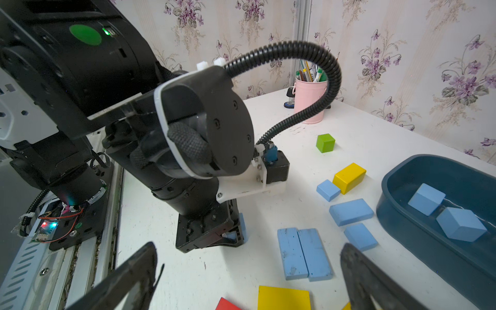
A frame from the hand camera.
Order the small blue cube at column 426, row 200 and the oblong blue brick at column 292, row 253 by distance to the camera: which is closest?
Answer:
the oblong blue brick
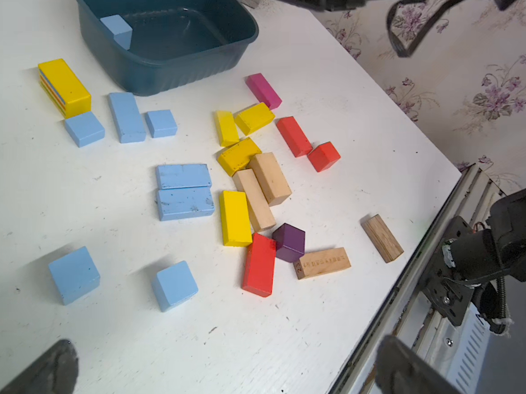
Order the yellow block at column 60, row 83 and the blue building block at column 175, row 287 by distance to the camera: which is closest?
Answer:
the blue building block
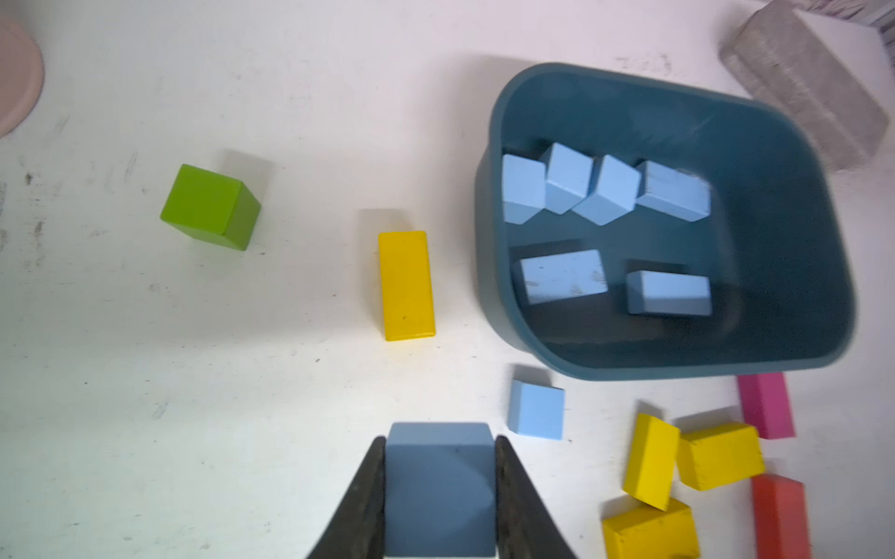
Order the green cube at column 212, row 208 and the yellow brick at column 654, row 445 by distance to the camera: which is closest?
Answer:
the green cube
